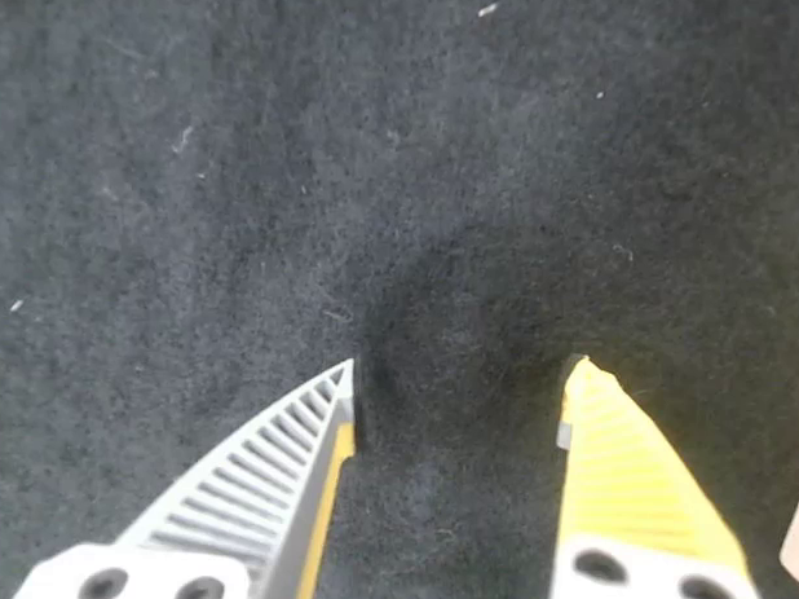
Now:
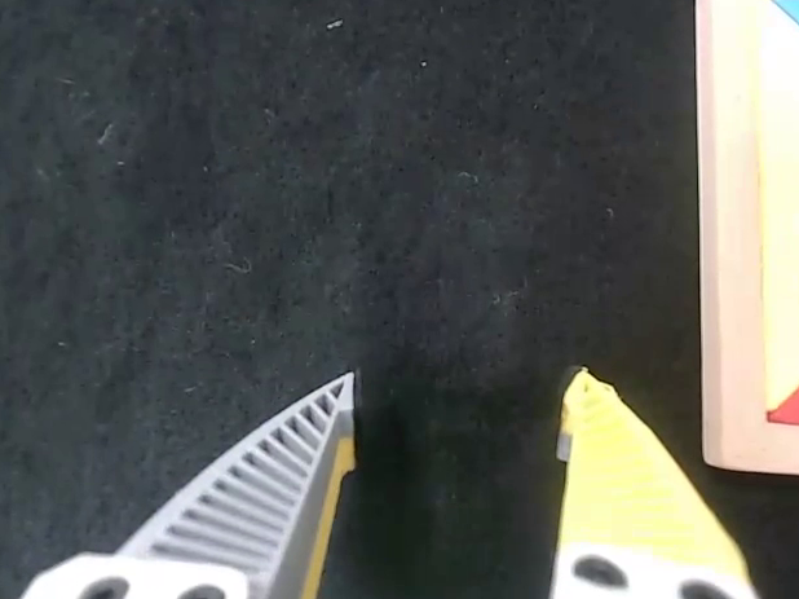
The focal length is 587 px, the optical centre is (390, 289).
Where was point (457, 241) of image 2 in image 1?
[596, 314]
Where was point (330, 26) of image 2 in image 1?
[482, 12]
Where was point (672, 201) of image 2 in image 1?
out of view
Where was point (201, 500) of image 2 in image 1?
on the gripper
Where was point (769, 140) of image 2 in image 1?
out of view
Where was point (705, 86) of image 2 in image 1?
out of view
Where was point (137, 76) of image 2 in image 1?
[221, 60]
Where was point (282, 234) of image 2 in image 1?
[394, 284]
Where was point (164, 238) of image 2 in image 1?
[256, 274]
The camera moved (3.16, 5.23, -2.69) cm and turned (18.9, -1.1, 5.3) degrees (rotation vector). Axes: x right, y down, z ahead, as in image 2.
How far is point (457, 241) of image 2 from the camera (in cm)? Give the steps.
Match in image 1: (596, 314)
Lens distortion: small
Without the rotation = (596, 314) rotated by (-18.9, 1.1, -5.3) degrees = (634, 497)
Disparity in y = 497 - 241 = 256 px
Pixels from centre = 497 - 289 = 208 px
Depth = (focal length * move down - pixels from centre * move ahead) / disparity = (587 * 5.23 - 208 * (-2.69)) / 256 = (3070.01 - (-559.52)) / 256 = 3629.53 / 256 = 14.2 cm
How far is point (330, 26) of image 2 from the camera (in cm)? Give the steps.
Match in image 1: (482, 12)
Lens distortion: small
Without the rotation = (482, 12) rotated by (-18.9, 1.1, -5.3) degrees = (469, 216)
Disparity in y = 216 - 26 = 190 px
Pixels from centre = 216 - 289 = -73 px
Depth = (focal length * move down - pixels from centre * move ahead) / disparity = (587 * 5.23 - (-73) * (-2.69)) / 190 = (3070.01 - 196.37) / 190 = 2873.64 / 190 = 15.1 cm
